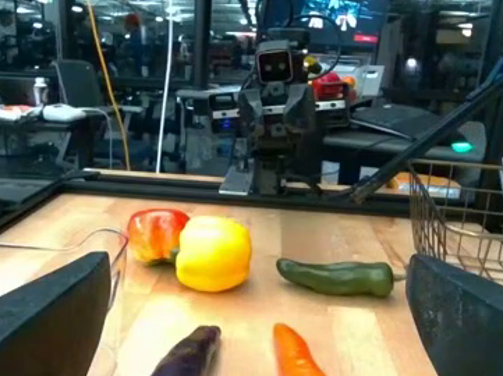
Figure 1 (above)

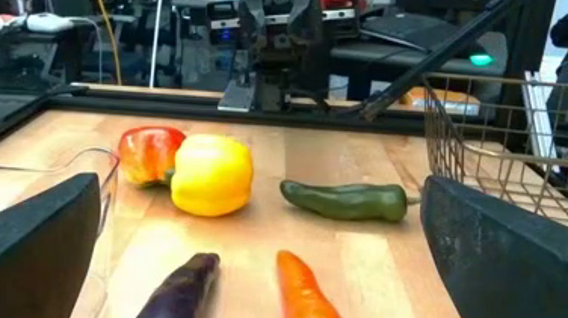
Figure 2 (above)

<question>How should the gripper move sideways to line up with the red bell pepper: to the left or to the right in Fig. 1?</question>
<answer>Left</answer>
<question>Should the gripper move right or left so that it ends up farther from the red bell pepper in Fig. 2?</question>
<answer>Right</answer>
